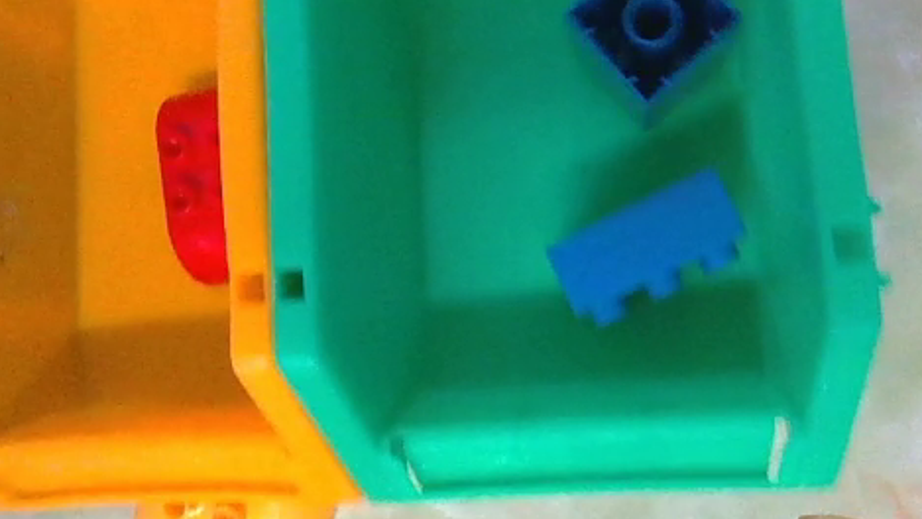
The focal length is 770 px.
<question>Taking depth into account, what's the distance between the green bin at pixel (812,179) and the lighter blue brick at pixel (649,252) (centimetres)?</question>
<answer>approx 5.5 centimetres</answer>
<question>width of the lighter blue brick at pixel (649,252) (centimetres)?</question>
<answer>I'd say 2.5 centimetres.</answer>
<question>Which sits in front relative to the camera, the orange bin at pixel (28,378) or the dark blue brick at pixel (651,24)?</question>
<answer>The dark blue brick is in front.</answer>
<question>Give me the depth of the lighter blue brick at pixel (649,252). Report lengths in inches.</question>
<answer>Its depth is about 7.6 inches.</answer>
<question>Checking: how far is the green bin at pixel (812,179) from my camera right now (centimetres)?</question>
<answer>The depth is 14.6 centimetres.</answer>
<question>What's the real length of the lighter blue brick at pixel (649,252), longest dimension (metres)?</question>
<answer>Around 0.048 metres long.</answer>
